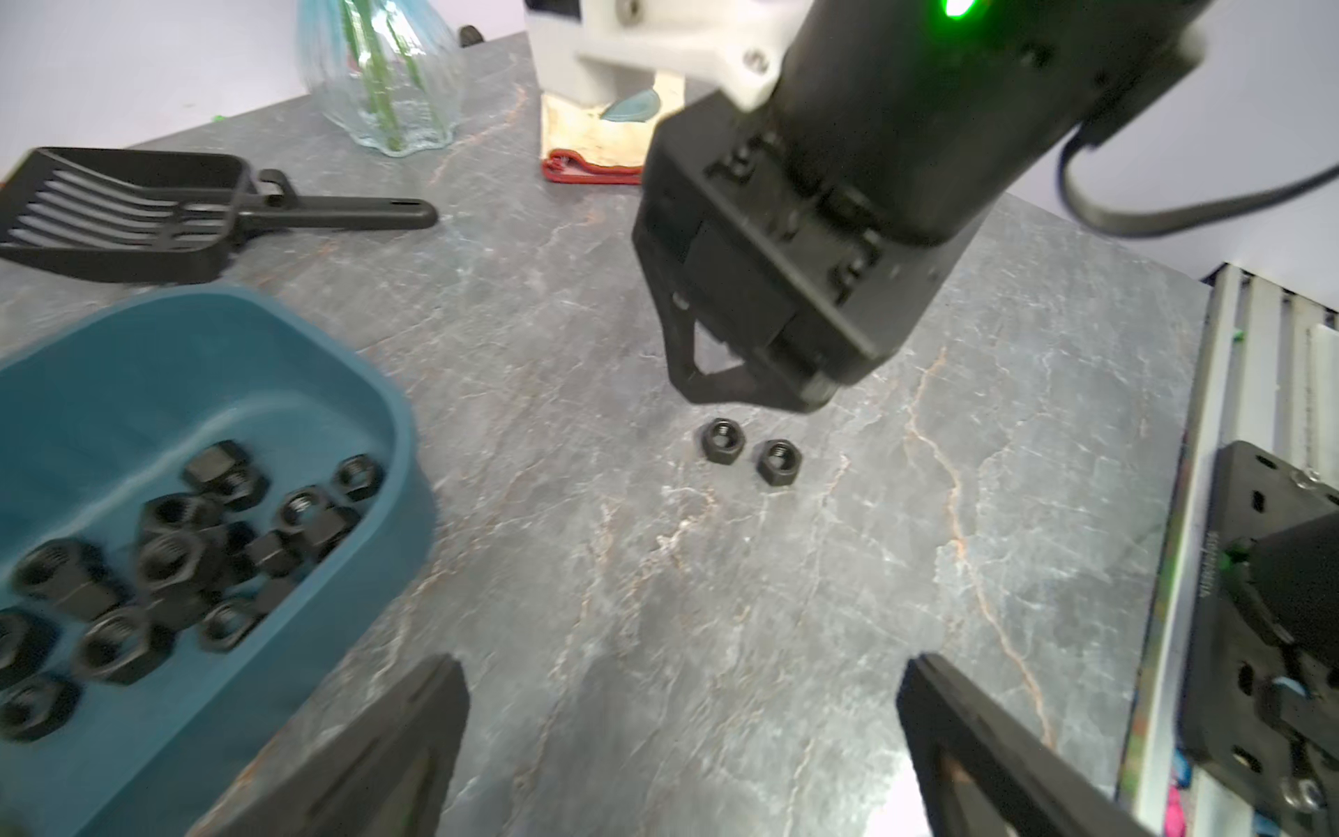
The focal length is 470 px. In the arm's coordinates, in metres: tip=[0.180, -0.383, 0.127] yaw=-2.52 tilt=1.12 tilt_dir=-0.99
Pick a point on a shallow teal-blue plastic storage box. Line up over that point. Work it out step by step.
Shallow teal-blue plastic storage box: at (192, 367)
Where the gripper would land: (651, 734)
Offset right in the picture ≈ -0.220 m
Offset up in the picture ≈ 0.132 m
Picture right, in the arm's axes = (cos(yaw), sin(yaw)) = (cos(-2.52), sin(-2.52)) = (-0.813, -0.582)
Picture up, in the arm's axes = (-sin(yaw), cos(yaw)) = (0.582, -0.813)
Move = offset right × picture right + offset up × picture up = -0.220 × (-0.813, -0.582) + 0.132 × (0.582, -0.813) = (0.256, 0.021) m
New position = tip + move = (0.180, -0.383) + (0.256, 0.021) = (0.436, -0.362) m
Distance to move = √(0.256² + 0.021²) = 0.257 m
Already lined up (within 0.02 m)? 0.257 ≥ 0.02, so no
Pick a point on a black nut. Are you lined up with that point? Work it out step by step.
Black nut: at (778, 463)
Where the gripper would land: (651, 734)
Offset right in the picture ≈ 0.065 m
Offset up in the picture ≈ 0.115 m
Picture right, in the arm's axes = (cos(yaw), sin(yaw)) = (cos(-2.52), sin(-2.52)) = (-0.813, -0.582)
Picture up, in the arm's axes = (-sin(yaw), cos(yaw)) = (0.582, -0.813)
Move = offset right × picture right + offset up × picture up = 0.065 × (-0.813, -0.582) + 0.115 × (0.582, -0.813) = (0.014, -0.131) m
New position = tip + move = (0.180, -0.383) + (0.014, -0.131) = (0.194, -0.514) m
Distance to move = √(0.014² + (-0.131)²) = 0.132 m
Lined up (within 0.02 m)? 0.132 ≥ 0.02, so no
